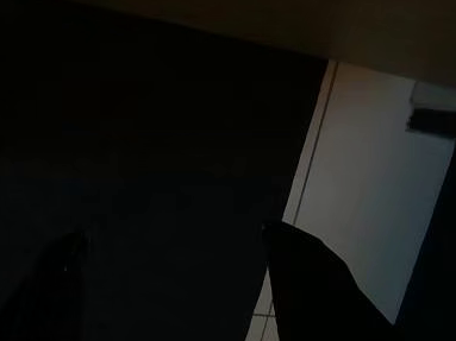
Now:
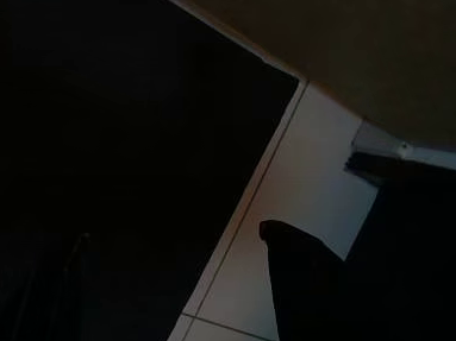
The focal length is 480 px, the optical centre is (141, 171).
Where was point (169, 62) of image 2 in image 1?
[179, 78]
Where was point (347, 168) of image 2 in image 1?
[410, 128]
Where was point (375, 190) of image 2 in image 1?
[451, 143]
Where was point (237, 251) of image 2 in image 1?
hidden
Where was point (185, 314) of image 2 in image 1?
[257, 315]
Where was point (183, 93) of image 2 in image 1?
[202, 105]
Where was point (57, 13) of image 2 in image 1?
[51, 66]
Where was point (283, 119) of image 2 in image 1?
[322, 98]
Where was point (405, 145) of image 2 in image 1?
out of view
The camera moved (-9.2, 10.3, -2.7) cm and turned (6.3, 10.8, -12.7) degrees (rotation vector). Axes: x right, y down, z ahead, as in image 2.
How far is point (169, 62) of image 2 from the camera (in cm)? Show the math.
In image 1: (179, 78)
Lens distortion: small
With the camera's turn undone = (179, 78) rotated by (-6.3, -10.8, 12.7) degrees = (102, 132)
Parallax in y = 132 - 62 = 70 px
Pixels from centre = 132 - 171 = -39 px
Depth = (focal length * move down - pixels from centre * move ahead) / parallax = (480 * 10.3 - (-39) * (-2.7)) / 70 = (4944 - 105.3) / 70 = 4838.7 / 70 = 69.1 cm
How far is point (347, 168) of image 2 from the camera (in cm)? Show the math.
In image 1: (410, 128)
Lens distortion: small
With the camera's turn undone = (410, 128) rotated by (-6.3, -10.8, 12.7) degrees = (299, 228)
Parallax in y = 228 - 168 = 60 px
Pixels from centre = 228 - 171 = 57 px
Depth = (focal length * move down - pixels from centre * move ahead) / parallax = (480 * 10.3 - 57 * (-2.7)) / 60 = (4944 - (-153.9)) / 60 = 5097.9 / 60 = 85.0 cm
